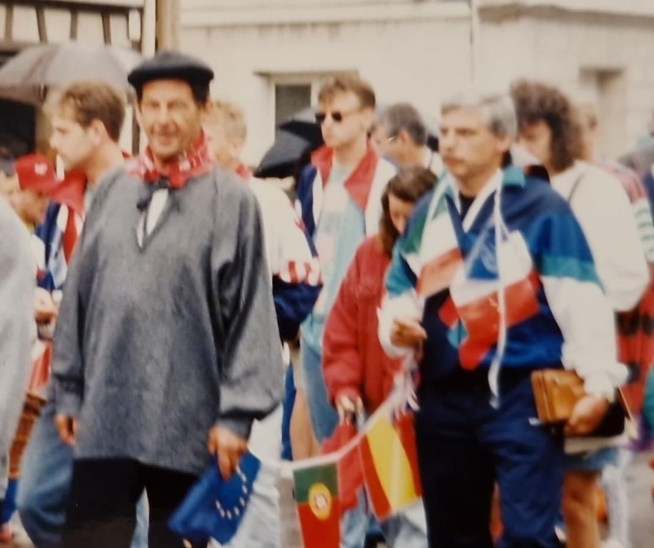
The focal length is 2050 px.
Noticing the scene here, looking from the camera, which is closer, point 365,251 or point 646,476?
point 365,251

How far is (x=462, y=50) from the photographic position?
232 inches

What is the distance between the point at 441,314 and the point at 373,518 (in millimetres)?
1962

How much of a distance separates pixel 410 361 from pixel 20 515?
1059 millimetres

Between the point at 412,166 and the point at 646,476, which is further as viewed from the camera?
the point at 646,476

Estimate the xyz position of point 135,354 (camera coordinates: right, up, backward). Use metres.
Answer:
(-0.44, -0.19, -4.72)

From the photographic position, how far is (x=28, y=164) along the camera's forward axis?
18.5 ft

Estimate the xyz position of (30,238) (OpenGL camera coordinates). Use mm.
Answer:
(-785, 95, -5419)

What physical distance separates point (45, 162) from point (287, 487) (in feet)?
10.8

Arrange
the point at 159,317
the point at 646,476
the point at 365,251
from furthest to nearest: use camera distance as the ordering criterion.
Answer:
the point at 646,476
the point at 365,251
the point at 159,317

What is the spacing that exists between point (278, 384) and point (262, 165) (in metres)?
2.59

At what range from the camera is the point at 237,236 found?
4739 mm

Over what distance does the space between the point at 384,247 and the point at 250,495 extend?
39.8 inches

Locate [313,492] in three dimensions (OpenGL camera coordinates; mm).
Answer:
(-36, -581, -5446)

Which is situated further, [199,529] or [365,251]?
[365,251]

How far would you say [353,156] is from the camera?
6.65 meters

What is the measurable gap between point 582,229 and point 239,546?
1.61m

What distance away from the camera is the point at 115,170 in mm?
4887

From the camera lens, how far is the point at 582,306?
4.96 m

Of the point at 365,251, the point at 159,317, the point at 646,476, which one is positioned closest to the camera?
the point at 159,317

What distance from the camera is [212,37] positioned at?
19.0 feet

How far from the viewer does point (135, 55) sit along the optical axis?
5.54 m

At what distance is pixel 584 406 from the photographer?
4937 mm
